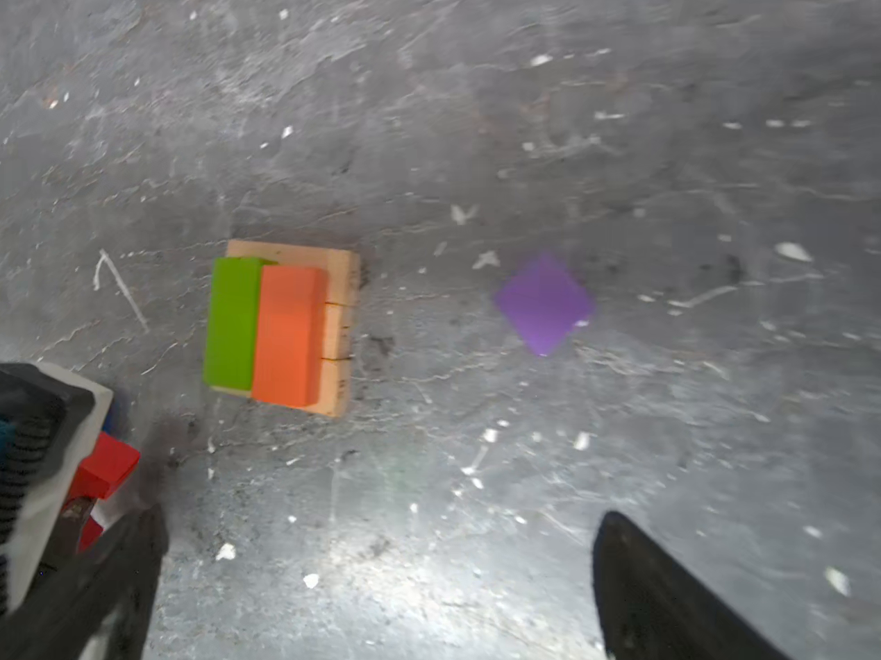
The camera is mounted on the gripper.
Question: If the purple cube seen at column 541, row 300 started tipping sideways toward the green slab seen at column 236, row 274, which side of the purple cube seen at column 541, row 300, left or right as the camera sees it, would need a brace?
Answer: left

Question: If I flick the green slab seen at column 236, row 274 sideways toward whichever left-or-right border of the image is closest, does it go left or right?
Answer: left

Question: In Hebrew reading order, which of the purple cube seen at column 541, row 300 or the orange bar seen at column 287, row 364 would be read first?
Answer: the purple cube

